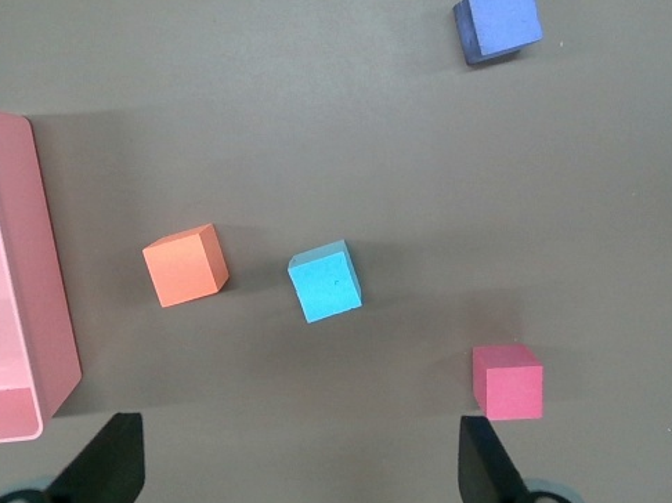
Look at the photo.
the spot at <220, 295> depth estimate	59.4cm
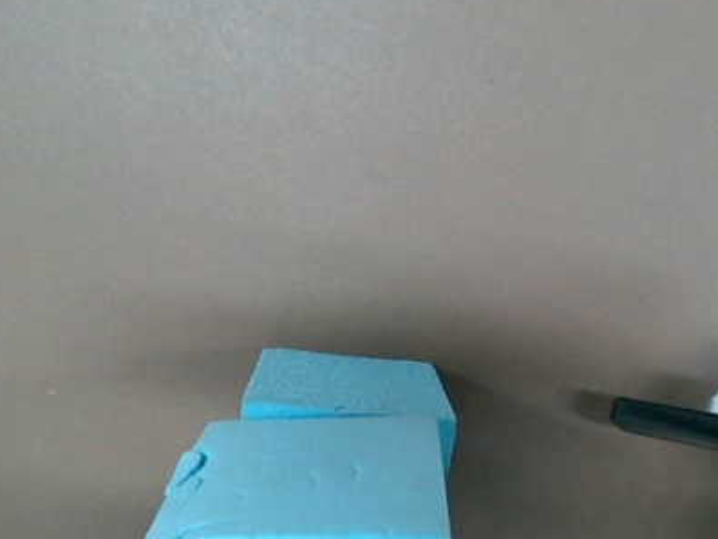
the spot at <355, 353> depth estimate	23.8cm
